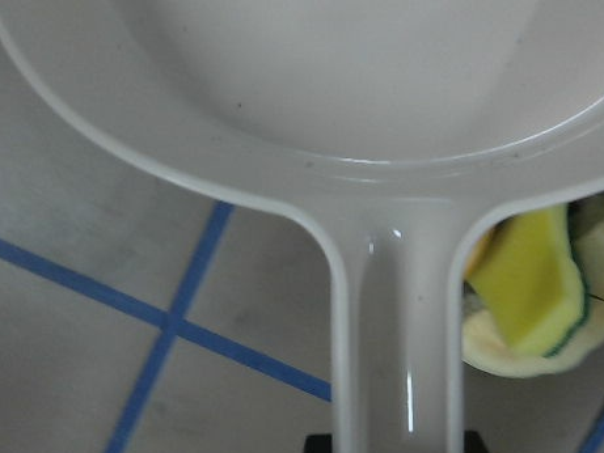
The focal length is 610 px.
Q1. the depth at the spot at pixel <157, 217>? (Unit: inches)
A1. ~13 inches

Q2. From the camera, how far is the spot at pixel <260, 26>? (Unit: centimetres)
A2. ~21 centimetres

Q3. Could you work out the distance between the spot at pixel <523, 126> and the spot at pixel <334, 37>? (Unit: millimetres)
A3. ~70 millimetres

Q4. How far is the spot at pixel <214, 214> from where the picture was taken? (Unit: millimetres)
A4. ~320 millimetres

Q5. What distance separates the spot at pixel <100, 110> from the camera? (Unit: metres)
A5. ~0.17 metres

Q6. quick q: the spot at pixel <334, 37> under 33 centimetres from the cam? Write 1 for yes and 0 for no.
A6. 1

